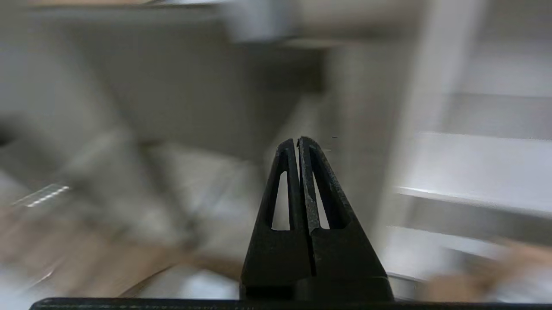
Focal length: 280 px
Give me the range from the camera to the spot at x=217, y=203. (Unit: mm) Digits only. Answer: 1098
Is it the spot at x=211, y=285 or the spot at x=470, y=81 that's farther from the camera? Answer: spot at x=211, y=285
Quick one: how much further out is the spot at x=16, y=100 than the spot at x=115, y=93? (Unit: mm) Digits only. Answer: 664
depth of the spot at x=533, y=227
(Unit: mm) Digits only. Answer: 759
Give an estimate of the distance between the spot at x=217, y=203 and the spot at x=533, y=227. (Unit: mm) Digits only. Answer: 1002
